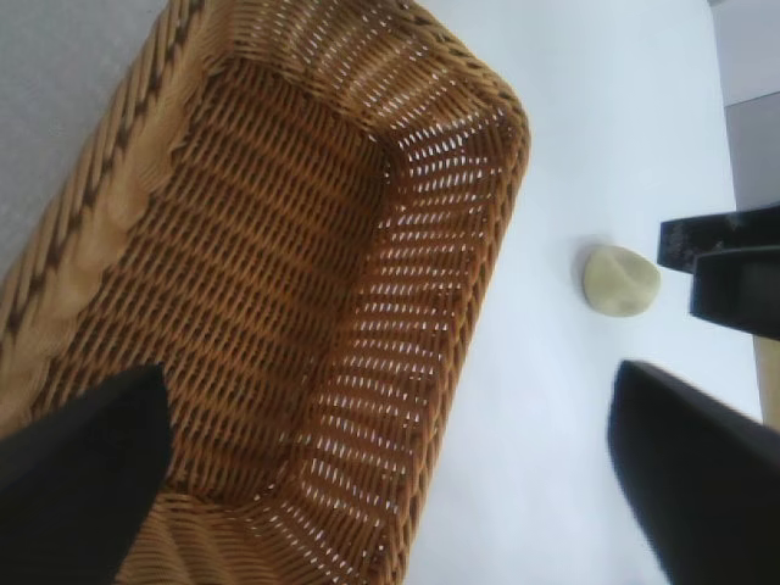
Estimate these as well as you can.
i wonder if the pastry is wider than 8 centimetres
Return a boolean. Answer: False
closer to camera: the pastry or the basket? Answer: The basket.
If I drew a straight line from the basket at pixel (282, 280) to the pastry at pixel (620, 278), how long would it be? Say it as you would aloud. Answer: Twenty-nine centimetres.
